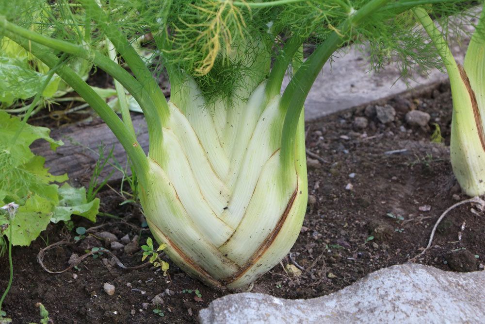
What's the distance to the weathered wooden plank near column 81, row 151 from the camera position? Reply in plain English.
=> That's 63.1cm.
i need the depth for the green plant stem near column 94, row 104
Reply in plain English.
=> The depth is 44.0cm.
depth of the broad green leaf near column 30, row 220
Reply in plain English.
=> Somewhere near 49.7cm.
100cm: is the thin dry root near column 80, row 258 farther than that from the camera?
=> No
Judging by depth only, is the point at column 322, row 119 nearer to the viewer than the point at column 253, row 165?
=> No
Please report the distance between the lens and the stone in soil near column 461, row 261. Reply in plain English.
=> It's about 50.2cm away.
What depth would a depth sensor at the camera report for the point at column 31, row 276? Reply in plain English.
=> It's roughly 48.6cm from the lens.
